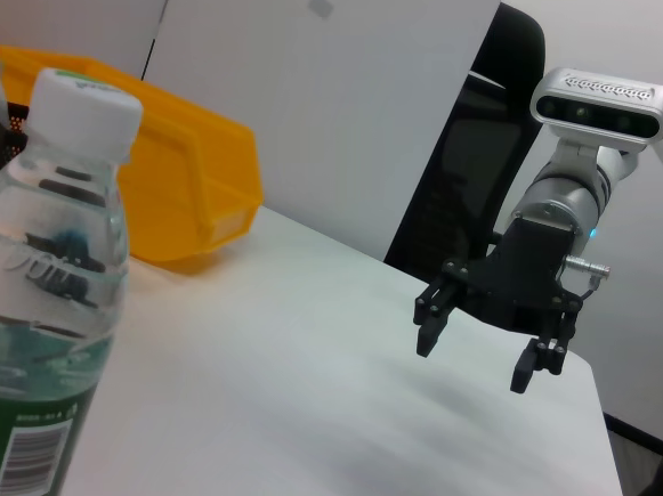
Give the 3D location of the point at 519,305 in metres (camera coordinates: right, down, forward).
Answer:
(0.121, 0.037, 0.451)

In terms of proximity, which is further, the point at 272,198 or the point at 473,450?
the point at 272,198

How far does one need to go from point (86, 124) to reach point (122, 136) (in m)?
0.012

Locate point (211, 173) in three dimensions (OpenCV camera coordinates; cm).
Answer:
(-11.5, -7.2, 66.8)

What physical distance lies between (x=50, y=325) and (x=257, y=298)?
15.26 inches

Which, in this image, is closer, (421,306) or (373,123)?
(421,306)

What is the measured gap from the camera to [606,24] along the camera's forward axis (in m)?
2.220

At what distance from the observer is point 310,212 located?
93.7 cm

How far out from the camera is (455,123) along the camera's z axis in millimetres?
1901

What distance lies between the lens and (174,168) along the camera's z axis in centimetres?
54.0

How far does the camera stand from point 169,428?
375 millimetres

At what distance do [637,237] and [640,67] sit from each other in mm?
572

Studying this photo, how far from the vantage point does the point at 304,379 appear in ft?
1.604

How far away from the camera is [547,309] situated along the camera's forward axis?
44.6 centimetres

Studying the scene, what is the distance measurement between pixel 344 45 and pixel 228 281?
410mm

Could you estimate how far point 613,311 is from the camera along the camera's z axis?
2.488 meters

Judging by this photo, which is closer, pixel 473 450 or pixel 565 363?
pixel 473 450
